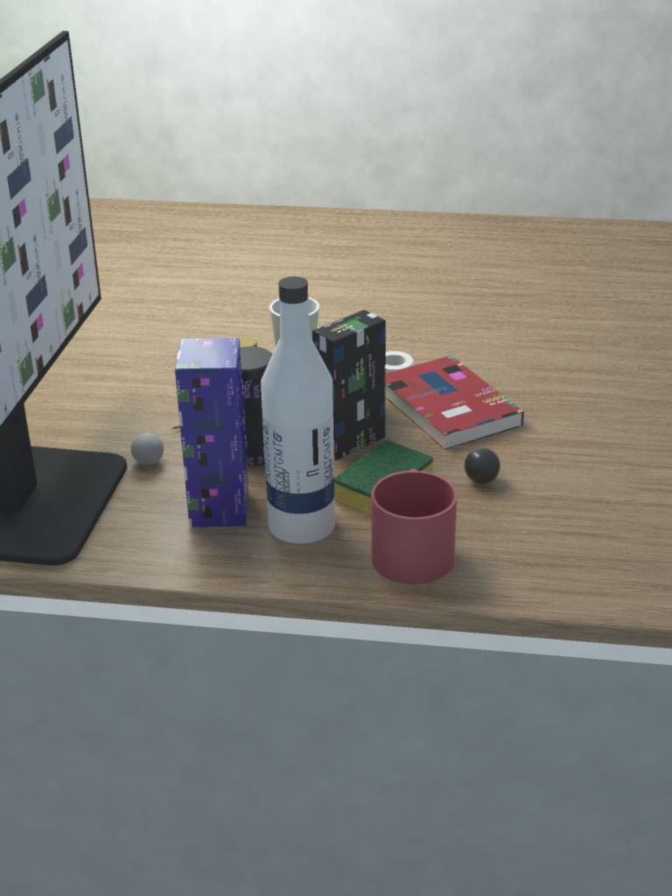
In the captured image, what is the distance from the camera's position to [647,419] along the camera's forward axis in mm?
1696

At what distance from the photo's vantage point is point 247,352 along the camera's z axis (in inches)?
62.24

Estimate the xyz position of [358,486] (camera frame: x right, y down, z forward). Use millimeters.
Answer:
(26, 44, 1523)

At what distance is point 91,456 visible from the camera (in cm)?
162.4

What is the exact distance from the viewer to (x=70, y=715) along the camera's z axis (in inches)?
46.98

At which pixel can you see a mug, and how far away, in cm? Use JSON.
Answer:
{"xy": [413, 537], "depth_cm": 138.6}

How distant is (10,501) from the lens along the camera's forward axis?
59.96 inches

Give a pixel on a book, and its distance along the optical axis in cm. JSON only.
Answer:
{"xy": [451, 402], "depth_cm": 169.6}

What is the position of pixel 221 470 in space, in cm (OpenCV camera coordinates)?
(-12.6, 2.5, 147.1)

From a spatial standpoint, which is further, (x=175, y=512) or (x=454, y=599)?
(x=175, y=512)

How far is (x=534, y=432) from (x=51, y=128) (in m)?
0.686

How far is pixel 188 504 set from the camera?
149.5 centimetres

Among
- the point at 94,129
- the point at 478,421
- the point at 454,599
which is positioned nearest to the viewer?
the point at 454,599

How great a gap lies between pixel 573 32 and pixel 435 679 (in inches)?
52.34

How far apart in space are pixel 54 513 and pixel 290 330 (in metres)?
0.372

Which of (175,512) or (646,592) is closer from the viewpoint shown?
(646,592)

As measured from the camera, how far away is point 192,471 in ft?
4.827

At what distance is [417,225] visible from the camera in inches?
88.07

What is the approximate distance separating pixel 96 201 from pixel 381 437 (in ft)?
3.070
